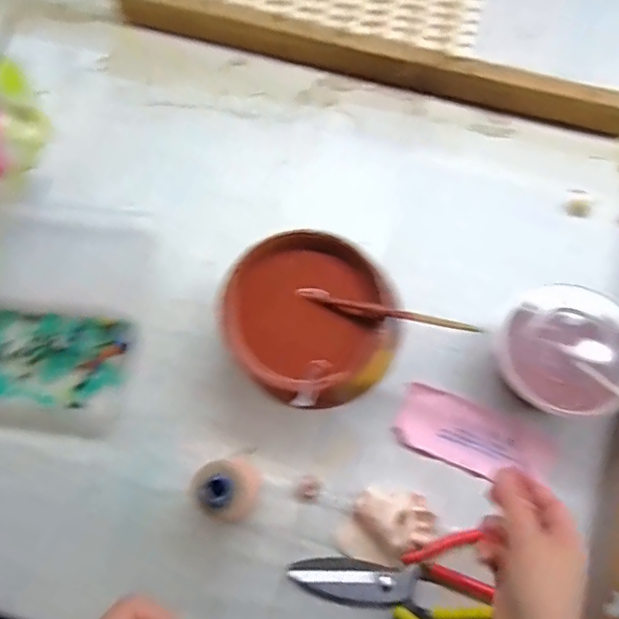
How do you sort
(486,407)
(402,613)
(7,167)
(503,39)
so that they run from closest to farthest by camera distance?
(402,613)
(486,407)
(7,167)
(503,39)

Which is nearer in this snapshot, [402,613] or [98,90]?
[402,613]

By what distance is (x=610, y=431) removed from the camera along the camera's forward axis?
51.8 centimetres

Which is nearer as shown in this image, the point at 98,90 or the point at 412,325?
the point at 412,325

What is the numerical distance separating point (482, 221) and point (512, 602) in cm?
35.6

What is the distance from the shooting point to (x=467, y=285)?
55.4 centimetres

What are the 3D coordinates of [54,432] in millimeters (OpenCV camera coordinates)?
(-244, 117, 520)

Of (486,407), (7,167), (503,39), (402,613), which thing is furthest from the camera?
(503,39)

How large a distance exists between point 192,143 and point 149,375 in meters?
0.26

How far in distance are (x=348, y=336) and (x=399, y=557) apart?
19.8cm

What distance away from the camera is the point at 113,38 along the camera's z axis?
64.6 centimetres

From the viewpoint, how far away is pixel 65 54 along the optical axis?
641mm

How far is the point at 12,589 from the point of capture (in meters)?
0.47

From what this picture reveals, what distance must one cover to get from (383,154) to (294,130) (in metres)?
0.10

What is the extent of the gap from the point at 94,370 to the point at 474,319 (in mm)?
374

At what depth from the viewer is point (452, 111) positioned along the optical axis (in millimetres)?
620

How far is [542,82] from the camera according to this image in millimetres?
593

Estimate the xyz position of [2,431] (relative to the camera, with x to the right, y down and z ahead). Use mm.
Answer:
(-295, 117, 521)

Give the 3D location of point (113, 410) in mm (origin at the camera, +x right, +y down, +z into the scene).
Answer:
(-189, 97, 527)

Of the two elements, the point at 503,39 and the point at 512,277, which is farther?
the point at 503,39

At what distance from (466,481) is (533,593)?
0.15m

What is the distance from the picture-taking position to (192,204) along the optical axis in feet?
1.97

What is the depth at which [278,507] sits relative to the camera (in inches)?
19.70
